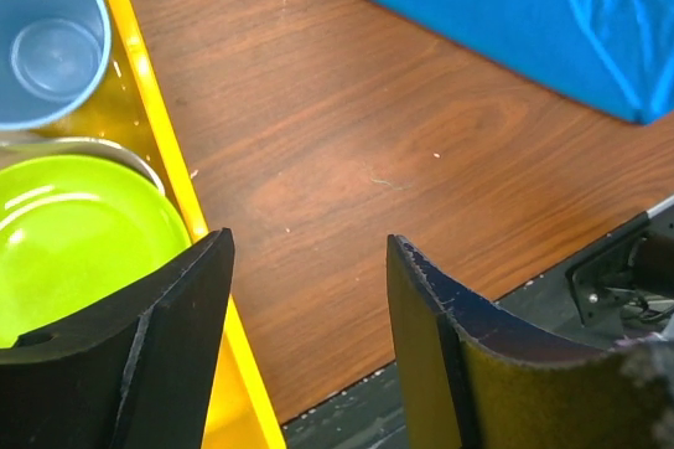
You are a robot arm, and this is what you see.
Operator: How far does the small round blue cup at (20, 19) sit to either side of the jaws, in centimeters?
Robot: 18.7 to the left
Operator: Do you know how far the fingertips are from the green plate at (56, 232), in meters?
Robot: 0.208
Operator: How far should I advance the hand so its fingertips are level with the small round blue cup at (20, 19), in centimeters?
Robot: 18.7
